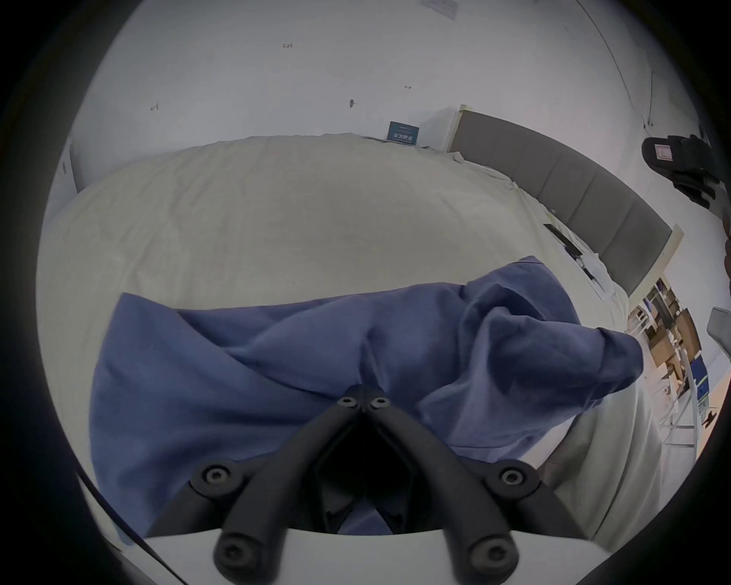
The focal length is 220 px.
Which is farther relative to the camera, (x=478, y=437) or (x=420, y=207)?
(x=420, y=207)

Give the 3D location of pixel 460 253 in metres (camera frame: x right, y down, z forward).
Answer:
(0.124, -0.053, 0.266)

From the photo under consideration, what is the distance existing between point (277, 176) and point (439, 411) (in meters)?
0.40

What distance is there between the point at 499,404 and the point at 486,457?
3.8 centimetres

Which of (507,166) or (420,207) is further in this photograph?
(507,166)

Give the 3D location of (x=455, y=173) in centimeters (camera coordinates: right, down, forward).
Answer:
(28.7, -38.3, 58.5)

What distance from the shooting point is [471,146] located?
831 millimetres

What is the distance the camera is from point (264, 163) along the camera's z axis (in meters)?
0.37

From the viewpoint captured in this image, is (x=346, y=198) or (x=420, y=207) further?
(x=420, y=207)

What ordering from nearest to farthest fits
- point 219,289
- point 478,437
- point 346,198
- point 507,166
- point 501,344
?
point 478,437 → point 501,344 → point 219,289 → point 346,198 → point 507,166

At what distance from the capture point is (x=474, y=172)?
2.255 feet

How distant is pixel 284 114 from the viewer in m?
0.71

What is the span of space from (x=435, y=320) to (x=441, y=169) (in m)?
0.62

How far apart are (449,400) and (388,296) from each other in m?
0.08

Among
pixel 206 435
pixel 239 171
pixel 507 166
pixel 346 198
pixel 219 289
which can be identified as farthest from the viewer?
pixel 507 166

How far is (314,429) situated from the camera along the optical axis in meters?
0.07

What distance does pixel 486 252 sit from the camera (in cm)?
28.7

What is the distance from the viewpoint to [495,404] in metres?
0.11

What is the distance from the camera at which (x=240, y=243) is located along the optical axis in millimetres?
197

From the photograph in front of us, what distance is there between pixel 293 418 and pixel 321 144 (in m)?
0.74

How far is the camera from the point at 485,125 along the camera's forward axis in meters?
0.72

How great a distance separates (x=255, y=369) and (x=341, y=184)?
0.32 m

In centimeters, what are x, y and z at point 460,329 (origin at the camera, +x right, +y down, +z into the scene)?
(7.0, 2.7, 15.0)
